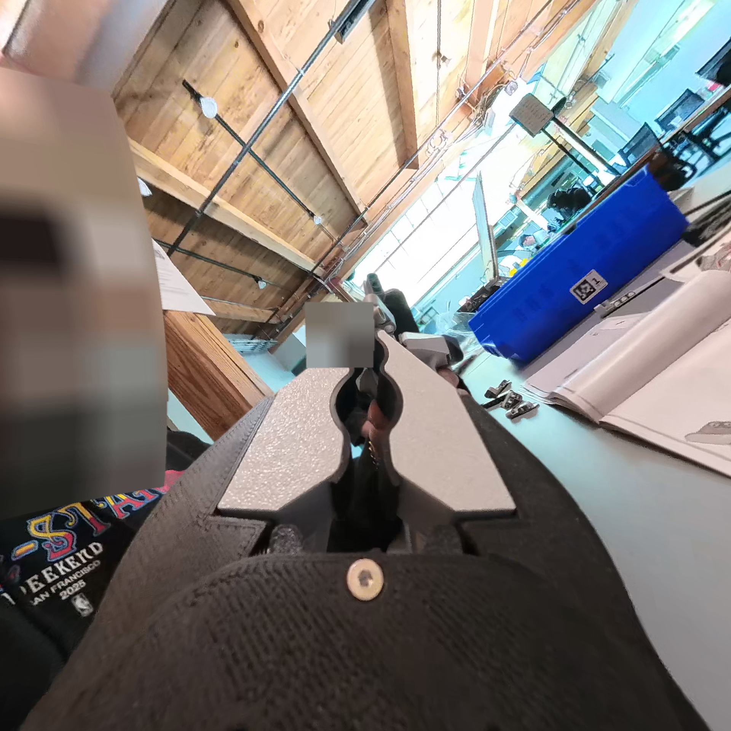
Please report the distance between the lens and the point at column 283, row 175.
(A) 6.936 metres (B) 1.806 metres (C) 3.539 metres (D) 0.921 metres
C
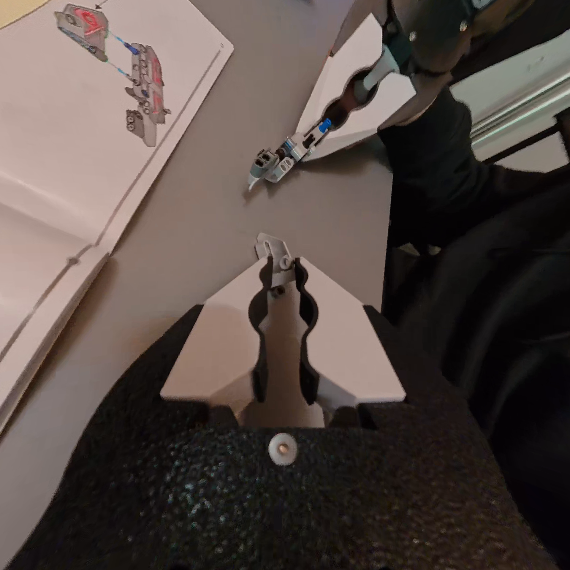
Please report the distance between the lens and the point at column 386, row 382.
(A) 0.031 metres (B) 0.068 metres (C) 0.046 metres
B
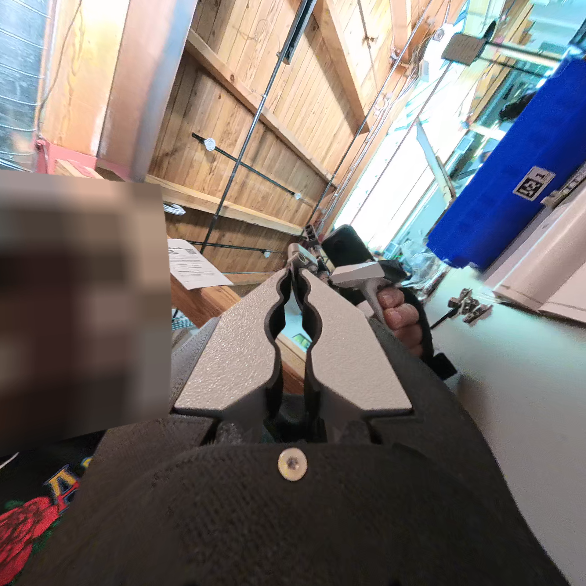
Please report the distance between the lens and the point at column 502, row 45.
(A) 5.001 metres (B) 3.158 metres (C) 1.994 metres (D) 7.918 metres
B
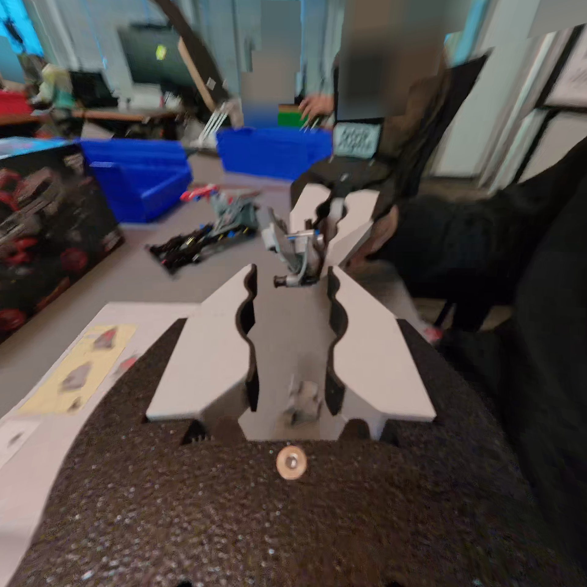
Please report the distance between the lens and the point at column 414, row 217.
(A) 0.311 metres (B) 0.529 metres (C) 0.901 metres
A
